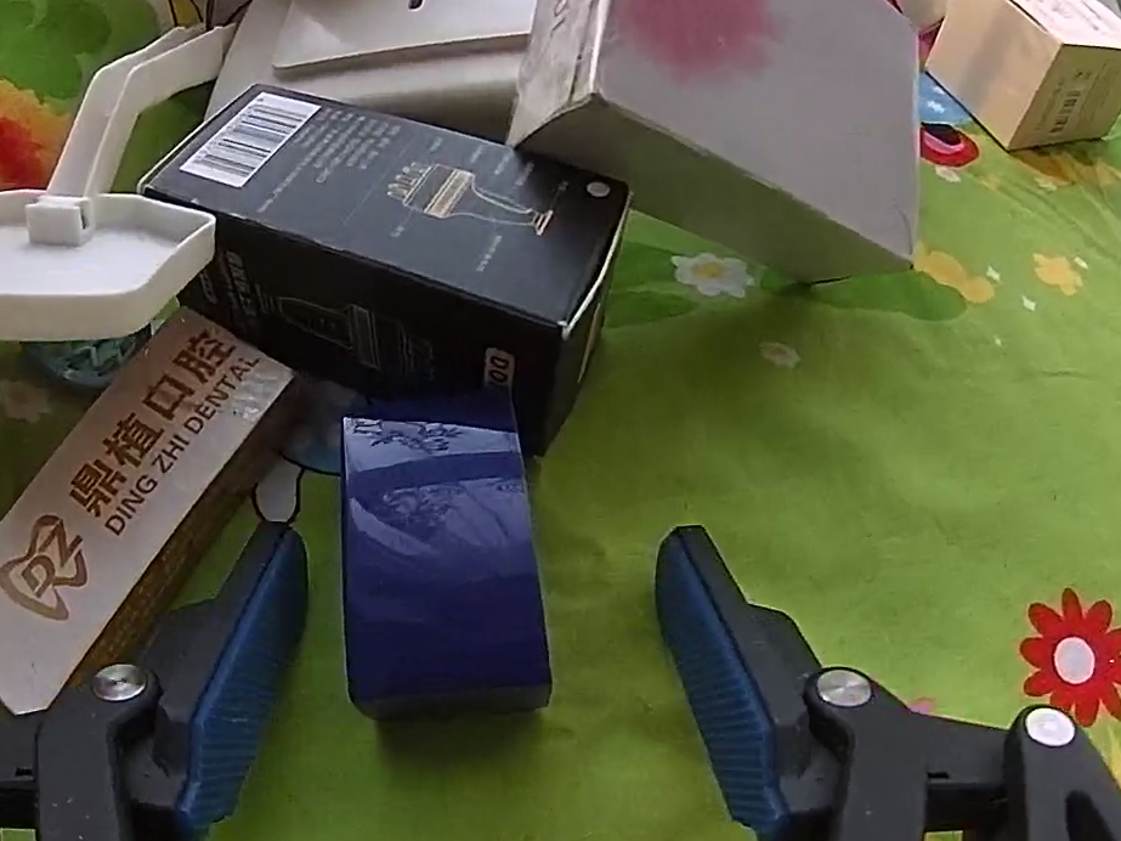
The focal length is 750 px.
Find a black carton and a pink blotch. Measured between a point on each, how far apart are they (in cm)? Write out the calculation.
Black carton: pixel (392, 254), depth ≈ 11.7 cm
Pink blotch: pixel (689, 3), depth ≈ 12.0 cm
Offset across the image ≈ 6.9 cm
Depth offset = 12.0 − 11.7 = 0.3 cm
Distance = √(offset across the image² + depth offset²) = √(6.9² + 0.3²) = 6.9 cm
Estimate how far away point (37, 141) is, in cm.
14.7
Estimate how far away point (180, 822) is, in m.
0.061
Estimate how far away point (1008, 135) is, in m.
0.216
